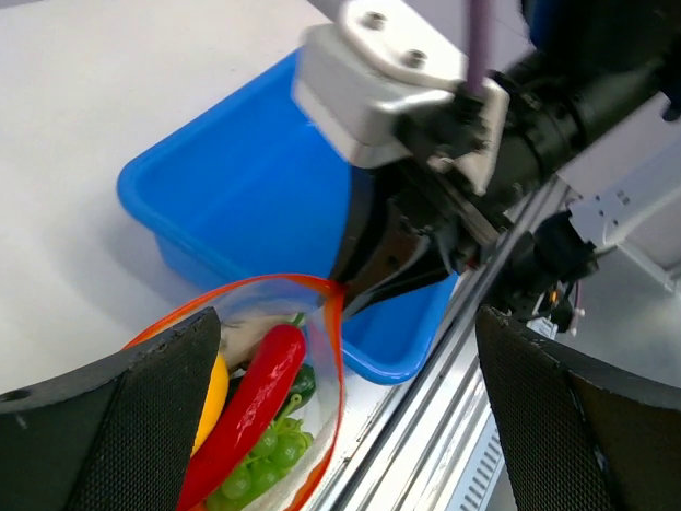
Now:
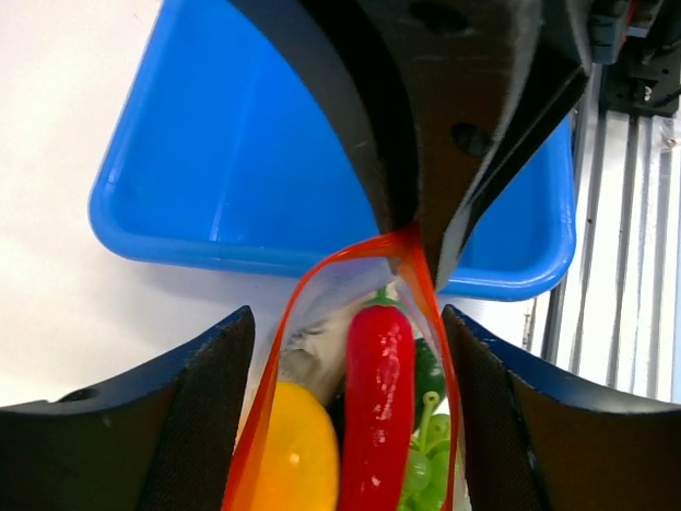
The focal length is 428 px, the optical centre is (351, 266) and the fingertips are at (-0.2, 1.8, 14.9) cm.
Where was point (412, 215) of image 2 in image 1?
[348, 279]
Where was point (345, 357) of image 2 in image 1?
[253, 349]
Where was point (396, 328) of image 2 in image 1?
[298, 345]
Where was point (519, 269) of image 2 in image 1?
[381, 362]
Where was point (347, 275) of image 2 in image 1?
[285, 292]
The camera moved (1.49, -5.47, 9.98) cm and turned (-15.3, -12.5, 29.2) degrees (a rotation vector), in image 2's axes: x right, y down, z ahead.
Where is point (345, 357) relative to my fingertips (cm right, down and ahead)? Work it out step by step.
Same point in image 1: (253, 349)
Lens distortion: small
Without the rotation = (253, 349) rotated by (15.3, 12.5, -29.2) degrees = (368, 250)
Disparity in y = 250 - 357 = -107 px
Pixels from centre = 250 - 266 = -16 px
Depth = (focal length * move down - pixels from centre * move ahead) / disparity = (428 * (-5.47) - (-16) * 9.98) / (-107) = (-2341.16 - (-159.68)) / (-107) = -2181.48 / (-107) = 20.4 cm
Right of the camera = (x - centre x) * depth / focal length = (345 - 351) * 20.4 / 428 = -0.3 cm
Down from the camera = (y - centre y) * depth / focal length = (357 - 266) * 20.4 / 428 = 4.3 cm
Offset = (right, down, depth) - fingertips = (-0.3, 4.3, 20.4) - (-0.2, 1.8, 14.9) = (-0.1, 2.5, 5.5) cm
Between the fingers? no
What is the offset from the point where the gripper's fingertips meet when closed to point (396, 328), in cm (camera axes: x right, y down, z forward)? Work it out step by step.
Same point in image 1: (298, 345)
Lens distortion: small
Without the rotation = (298, 345) rotated by (15.3, 12.5, -29.2) degrees = (405, 226)
Disparity in y = 226 - 328 = -102 px
Pixels from centre = 226 - 266 = -40 px
Depth = (focal length * move down - pixels from centre * move ahead) / disparity = (428 * (-5.47) - (-40) * 9.98) / (-102) = (-2341.16 - (-399.2)) / (-102) = -1941.96 / (-102) = 19.0 cm
Right of the camera = (x - centre x) * depth / focal length = (396 - 351) * 19.0 / 428 = 2.0 cm
Down from the camera = (y - centre y) * depth / focal length = (328 - 266) * 19.0 / 428 = 2.8 cm
Offset = (right, down, depth) - fingertips = (2.0, 2.8, 19.0) - (-0.2, 1.8, 14.9) = (2.2, 1.0, 4.1) cm
Between the fingers? no
